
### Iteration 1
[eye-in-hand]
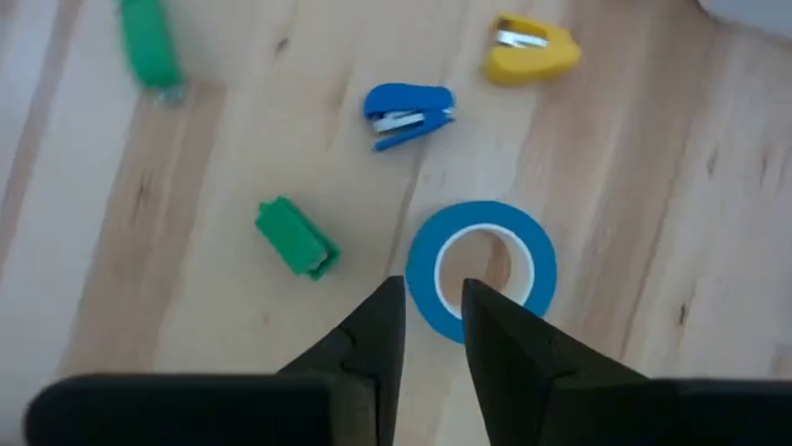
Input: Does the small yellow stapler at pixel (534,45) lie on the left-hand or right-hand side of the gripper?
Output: Right
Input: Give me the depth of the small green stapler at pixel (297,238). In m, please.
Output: About 0.168 metres

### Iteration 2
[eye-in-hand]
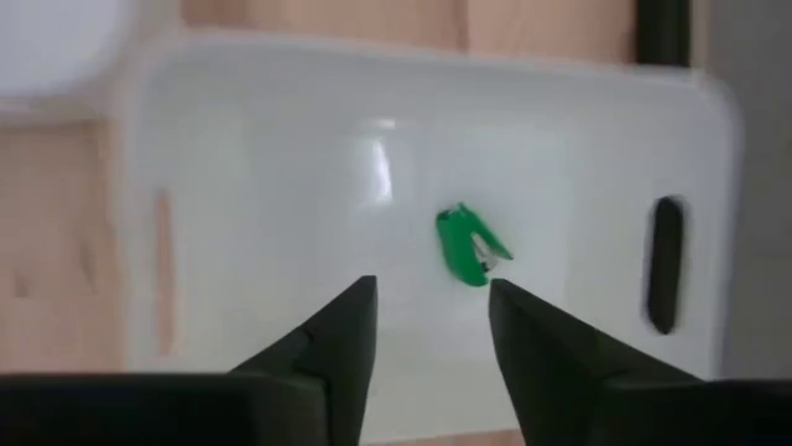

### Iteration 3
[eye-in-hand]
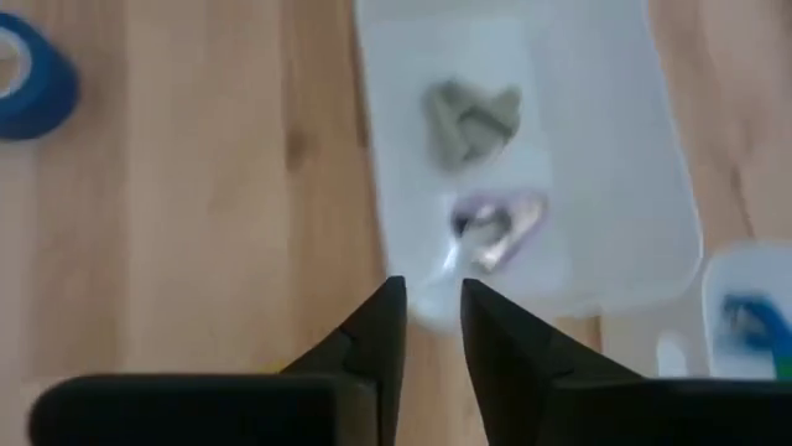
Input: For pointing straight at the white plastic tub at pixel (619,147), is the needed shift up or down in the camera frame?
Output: Up
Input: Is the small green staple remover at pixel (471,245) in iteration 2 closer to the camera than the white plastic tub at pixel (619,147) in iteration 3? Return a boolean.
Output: True
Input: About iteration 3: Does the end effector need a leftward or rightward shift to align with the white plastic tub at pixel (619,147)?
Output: Right
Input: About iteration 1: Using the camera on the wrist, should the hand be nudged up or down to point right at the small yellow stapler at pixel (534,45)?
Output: Up
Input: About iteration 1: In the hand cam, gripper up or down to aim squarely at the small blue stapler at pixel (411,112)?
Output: Up
